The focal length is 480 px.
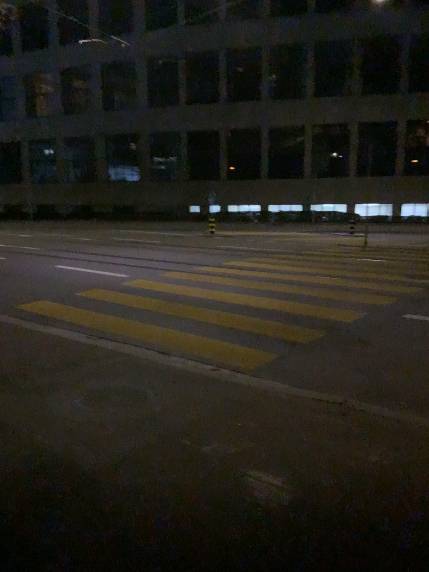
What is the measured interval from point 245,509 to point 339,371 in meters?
2.35

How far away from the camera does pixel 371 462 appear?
2764mm

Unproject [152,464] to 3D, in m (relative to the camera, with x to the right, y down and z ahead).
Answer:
(-0.36, 1.09, 2.82)

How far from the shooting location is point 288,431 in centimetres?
320

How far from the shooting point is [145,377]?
4406 mm

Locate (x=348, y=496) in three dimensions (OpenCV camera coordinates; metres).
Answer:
(0.69, 1.11, 2.45)

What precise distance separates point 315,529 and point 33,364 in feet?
11.0

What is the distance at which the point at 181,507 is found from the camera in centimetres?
240

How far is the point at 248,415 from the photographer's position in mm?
3488

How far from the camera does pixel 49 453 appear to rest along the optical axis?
9.73 ft

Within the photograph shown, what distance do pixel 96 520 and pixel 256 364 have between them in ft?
8.83

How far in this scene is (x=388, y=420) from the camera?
3320 mm

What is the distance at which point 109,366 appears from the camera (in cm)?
472

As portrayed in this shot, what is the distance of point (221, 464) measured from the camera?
9.18ft

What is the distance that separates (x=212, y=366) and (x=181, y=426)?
1462mm

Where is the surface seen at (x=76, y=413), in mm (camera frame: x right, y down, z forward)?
(-1030, 1000, 3568)
